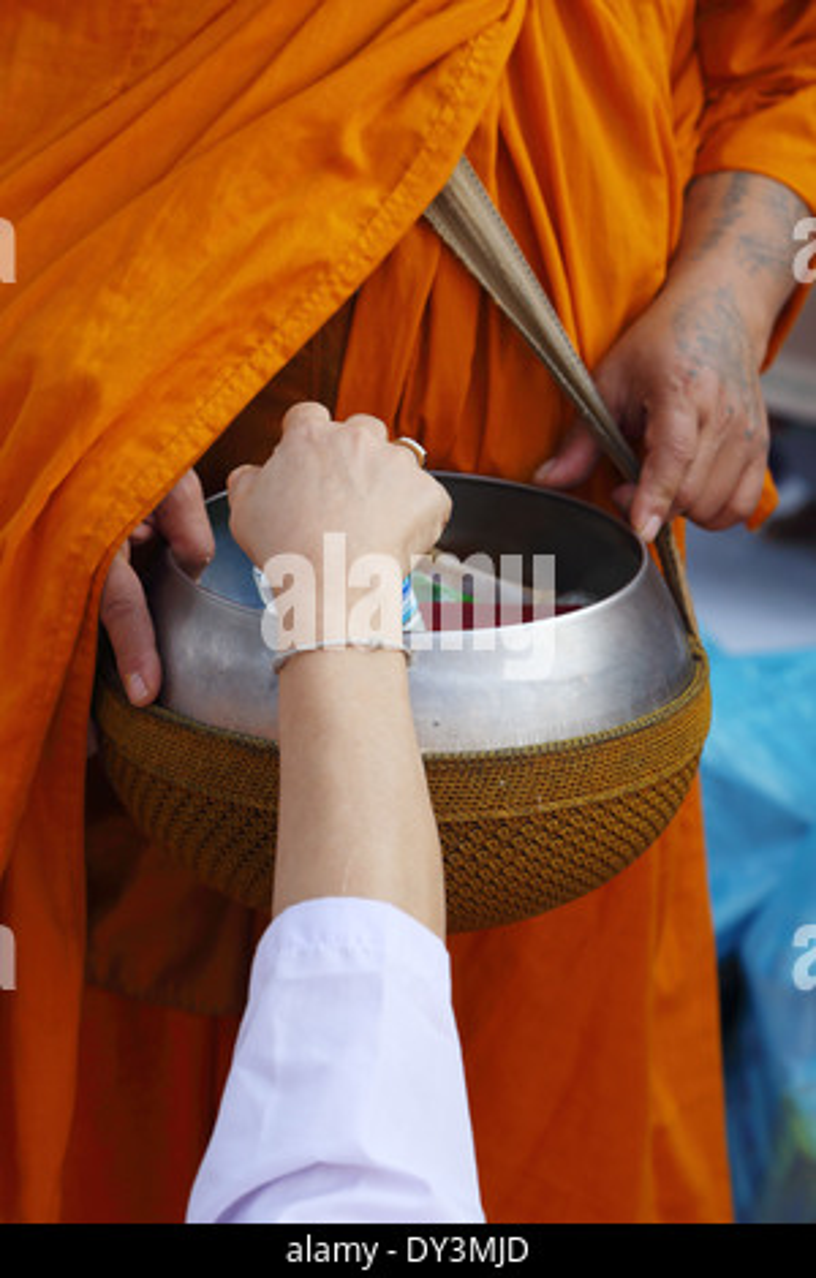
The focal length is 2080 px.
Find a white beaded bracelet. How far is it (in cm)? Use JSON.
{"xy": [344, 645], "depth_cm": 78.6}
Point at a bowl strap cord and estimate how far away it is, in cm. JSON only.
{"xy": [545, 333], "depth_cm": 97.4}
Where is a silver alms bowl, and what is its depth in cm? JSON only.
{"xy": [450, 664], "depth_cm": 86.4}
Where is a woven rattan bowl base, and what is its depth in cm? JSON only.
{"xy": [477, 803], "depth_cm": 85.4}
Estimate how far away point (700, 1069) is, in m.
1.26
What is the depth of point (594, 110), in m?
1.03
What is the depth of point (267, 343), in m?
0.93
